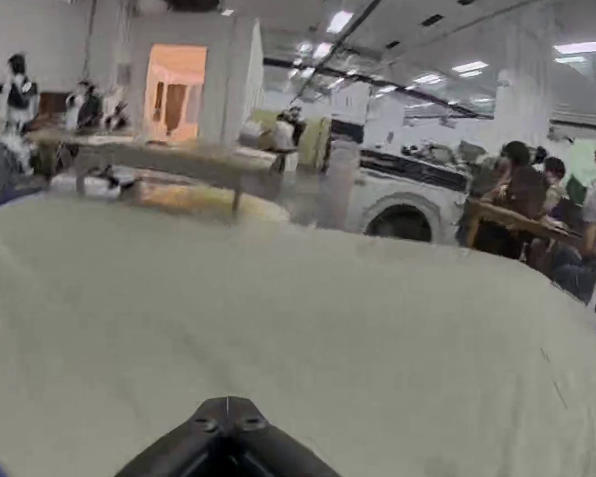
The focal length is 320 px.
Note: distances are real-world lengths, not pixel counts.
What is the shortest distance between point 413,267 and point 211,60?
588.3cm

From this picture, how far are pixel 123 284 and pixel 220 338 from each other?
189mm

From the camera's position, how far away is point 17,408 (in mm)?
181

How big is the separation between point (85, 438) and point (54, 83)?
5787mm

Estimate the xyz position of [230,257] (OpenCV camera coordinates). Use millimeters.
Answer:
(-137, 38, 641)

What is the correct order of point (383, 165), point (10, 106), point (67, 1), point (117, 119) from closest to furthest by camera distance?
point (383, 165)
point (10, 106)
point (117, 119)
point (67, 1)

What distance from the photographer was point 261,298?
501 mm

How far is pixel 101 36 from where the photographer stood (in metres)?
4.166

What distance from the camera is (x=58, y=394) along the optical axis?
0.712 ft

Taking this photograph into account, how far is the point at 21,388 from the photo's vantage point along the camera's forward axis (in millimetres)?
203

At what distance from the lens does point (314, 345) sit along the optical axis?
16.10 inches

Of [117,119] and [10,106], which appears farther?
[117,119]

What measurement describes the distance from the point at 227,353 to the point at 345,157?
4.157 ft

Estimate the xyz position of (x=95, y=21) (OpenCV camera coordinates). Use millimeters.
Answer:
(-3282, -3998, 4038)

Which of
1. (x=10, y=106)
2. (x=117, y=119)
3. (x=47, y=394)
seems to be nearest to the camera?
(x=47, y=394)

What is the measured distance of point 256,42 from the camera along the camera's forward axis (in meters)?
5.722

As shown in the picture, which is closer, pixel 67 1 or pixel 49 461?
pixel 49 461

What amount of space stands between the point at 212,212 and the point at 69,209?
0.429 m

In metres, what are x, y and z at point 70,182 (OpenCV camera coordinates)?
(-1.873, -0.516, 2.193)

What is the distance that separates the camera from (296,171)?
6883mm

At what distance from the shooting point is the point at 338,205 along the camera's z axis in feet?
4.894

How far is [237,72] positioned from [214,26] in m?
1.043
